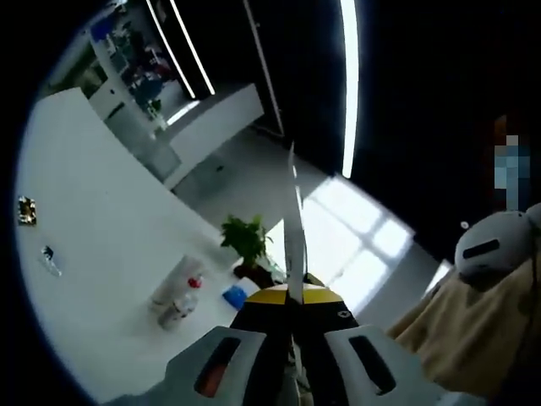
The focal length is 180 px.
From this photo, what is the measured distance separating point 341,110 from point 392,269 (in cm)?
236.0

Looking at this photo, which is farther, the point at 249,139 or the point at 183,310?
the point at 249,139

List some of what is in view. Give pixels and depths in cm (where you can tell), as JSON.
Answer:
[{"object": "pale frosted bottle", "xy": [171, 283], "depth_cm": 27.8}, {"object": "green leafy plant", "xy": [246, 238], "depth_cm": 106.2}, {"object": "white desk", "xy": [92, 254]}, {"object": "red cap", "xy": [194, 282], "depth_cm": 33.3}, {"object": "small blue box", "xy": [234, 296], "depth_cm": 66.9}]

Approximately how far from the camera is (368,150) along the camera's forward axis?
2344 mm

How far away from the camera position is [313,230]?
8.310ft

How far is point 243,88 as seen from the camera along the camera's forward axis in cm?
231.4

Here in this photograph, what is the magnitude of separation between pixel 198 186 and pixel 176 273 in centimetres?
314.5

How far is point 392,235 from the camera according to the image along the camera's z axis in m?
2.36

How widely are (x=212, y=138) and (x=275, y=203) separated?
1495 mm

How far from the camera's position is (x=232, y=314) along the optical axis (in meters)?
0.60

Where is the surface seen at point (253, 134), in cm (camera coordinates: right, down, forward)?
(-75.5, -157.5, 353.2)

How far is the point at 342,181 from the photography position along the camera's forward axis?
2.86 m

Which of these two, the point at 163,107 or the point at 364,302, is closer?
the point at 364,302

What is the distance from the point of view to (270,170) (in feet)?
10.02

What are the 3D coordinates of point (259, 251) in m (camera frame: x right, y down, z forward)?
(-0.183, 0.275, 1.110)

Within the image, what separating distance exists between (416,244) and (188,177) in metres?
4.24

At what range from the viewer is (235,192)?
2.90 metres

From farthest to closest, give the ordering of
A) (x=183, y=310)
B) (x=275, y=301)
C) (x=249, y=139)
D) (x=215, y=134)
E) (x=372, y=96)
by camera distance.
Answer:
1. (x=249, y=139)
2. (x=215, y=134)
3. (x=372, y=96)
4. (x=183, y=310)
5. (x=275, y=301)
